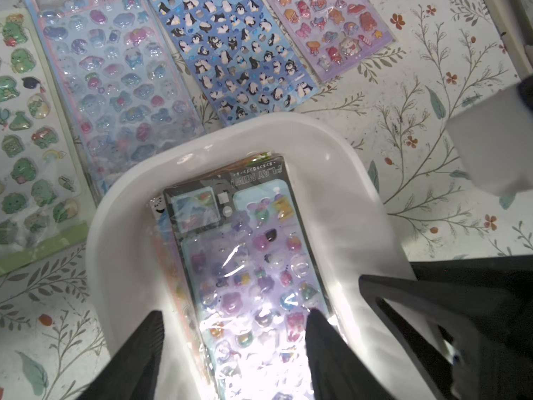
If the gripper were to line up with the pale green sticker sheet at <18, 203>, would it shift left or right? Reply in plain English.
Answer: With respect to the fingers, the pale green sticker sheet at <18, 203> is located on the left.
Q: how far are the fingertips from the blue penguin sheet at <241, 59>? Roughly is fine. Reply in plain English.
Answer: The Euclidean distance from the gripper fingertips to the blue penguin sheet at <241, 59> is 20 centimeters.
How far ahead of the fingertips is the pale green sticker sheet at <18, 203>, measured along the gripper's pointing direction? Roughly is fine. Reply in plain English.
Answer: The gripper's remaining advance to be level with the pale green sticker sheet at <18, 203> is 9 centimeters.
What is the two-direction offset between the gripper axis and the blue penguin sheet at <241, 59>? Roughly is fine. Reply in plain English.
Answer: The alignment correction needed for the blue penguin sheet at <241, 59> in the gripper's own frame is 1 centimeter right and 9 centimeters up.
